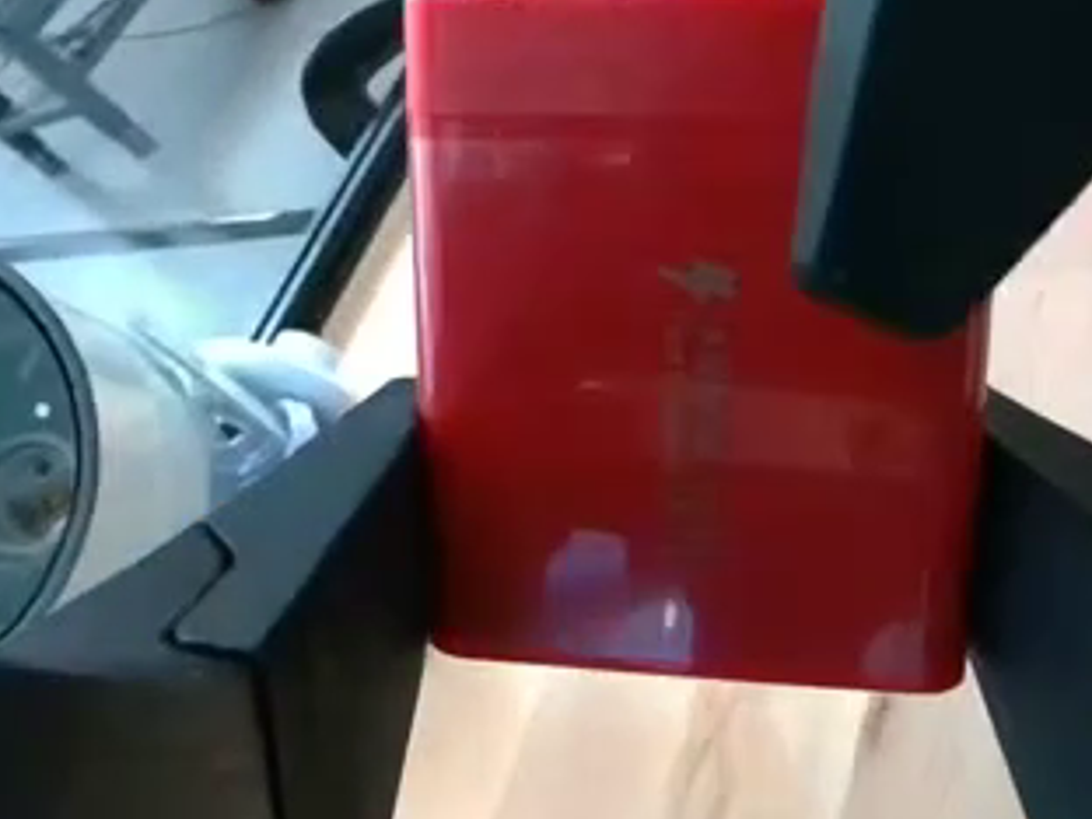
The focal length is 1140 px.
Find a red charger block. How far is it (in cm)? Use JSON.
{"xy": [701, 446], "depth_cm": 9.1}
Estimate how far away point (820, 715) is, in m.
0.261
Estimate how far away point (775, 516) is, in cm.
9.1
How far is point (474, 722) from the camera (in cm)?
31.7
